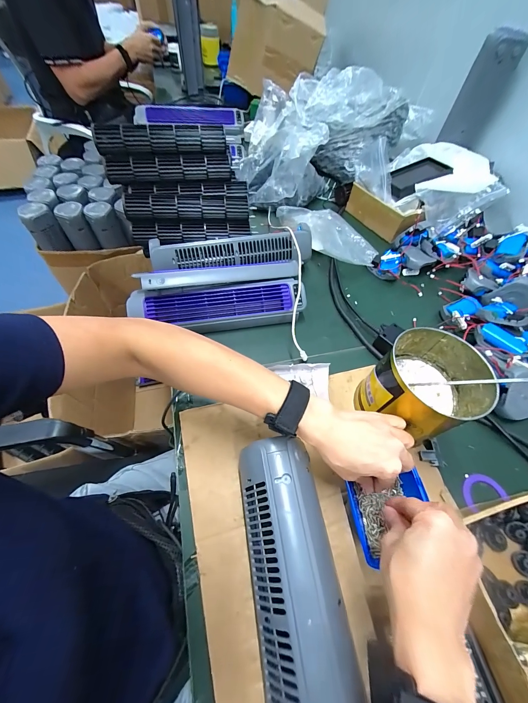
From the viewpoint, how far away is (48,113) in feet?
3.199

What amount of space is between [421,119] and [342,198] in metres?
0.365

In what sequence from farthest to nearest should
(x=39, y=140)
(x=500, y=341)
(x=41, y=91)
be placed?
(x=39, y=140)
(x=41, y=91)
(x=500, y=341)

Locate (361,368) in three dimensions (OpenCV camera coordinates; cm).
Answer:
(16.3, 2.9, 44.8)

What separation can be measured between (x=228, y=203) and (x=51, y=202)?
2.096ft

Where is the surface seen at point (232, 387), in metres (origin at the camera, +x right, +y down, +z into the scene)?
(-0.032, 0.037, 0.275)

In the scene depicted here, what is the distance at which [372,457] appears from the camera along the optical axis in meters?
0.273

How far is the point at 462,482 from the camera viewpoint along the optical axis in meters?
0.366

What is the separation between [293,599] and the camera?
232 mm

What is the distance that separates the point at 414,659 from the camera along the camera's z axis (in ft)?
0.575

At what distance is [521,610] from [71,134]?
5.203ft

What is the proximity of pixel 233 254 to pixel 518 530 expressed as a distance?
565 mm

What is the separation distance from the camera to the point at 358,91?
67.6 centimetres

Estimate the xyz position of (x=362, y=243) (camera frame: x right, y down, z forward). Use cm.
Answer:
(21.4, -23.5, 58.4)

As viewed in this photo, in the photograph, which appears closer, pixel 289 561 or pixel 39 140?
pixel 289 561

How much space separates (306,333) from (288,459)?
0.796 feet

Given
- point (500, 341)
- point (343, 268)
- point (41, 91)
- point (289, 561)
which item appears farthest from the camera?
point (41, 91)

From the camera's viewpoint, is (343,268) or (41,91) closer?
(343,268)

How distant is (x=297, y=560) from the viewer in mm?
244

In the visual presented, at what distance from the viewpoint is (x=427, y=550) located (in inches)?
8.49

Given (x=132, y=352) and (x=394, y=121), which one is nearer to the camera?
(x=132, y=352)

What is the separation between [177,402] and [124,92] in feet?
4.504

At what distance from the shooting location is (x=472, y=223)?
0.610m
